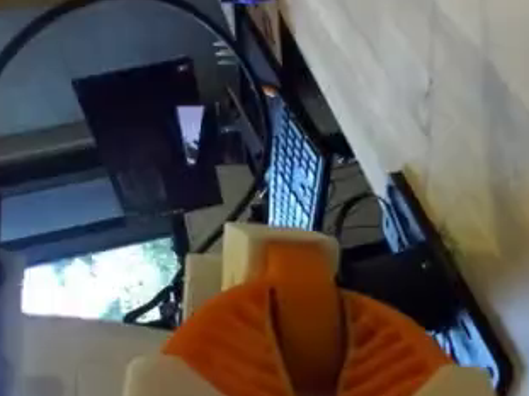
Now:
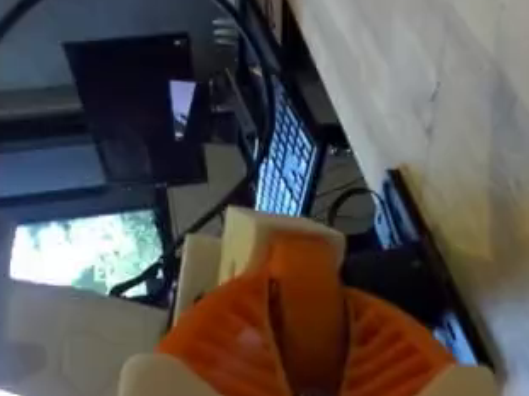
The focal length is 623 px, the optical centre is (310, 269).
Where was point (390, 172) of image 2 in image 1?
[393, 175]
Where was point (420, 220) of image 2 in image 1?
[426, 220]
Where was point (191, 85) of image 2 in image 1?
[199, 109]
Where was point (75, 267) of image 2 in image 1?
[102, 301]
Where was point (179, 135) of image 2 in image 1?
[191, 160]
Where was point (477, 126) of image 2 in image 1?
[470, 121]
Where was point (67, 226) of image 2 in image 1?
[90, 261]
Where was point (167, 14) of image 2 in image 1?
[170, 43]
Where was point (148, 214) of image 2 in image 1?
[168, 242]
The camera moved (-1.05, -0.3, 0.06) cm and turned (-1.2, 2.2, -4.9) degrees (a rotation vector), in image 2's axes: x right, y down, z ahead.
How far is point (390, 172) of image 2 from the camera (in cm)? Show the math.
Match in image 1: (393, 175)
Lens distortion: small
With the camera's turn undone = (393, 175) rotated by (1.2, -2.2, 4.9) degrees = (377, 169)
Parallax in x = 377 − 390 = -13 px
Pixels from centre = 377 − 310 = 67 px
Depth = (focal length × move right − pixels from centre × move ahead) / parallax = (623 × (-1.05) − 67 × 0.06) / (-13) = (-654.15 − 4.02) / (-13) = -658.17 / (-13) = 50.6 cm
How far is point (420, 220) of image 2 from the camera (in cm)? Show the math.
Match in image 1: (426, 220)
Lens distortion: small
With the camera's turn undone = (426, 220) rotated by (1.2, -2.2, 4.9) degrees = (406, 216)
Parallax in x = 406 − 420 = -14 px
Pixels from centre = 406 − 310 = 96 px
Depth = (focal length × move right − pixels from centre × move ahead) / parallax = (623 × (-1.05) − 96 × 0.06) / (-14) = (-654.15 − 5.76) / (-14) = -659.91 / (-14) = 47.1 cm
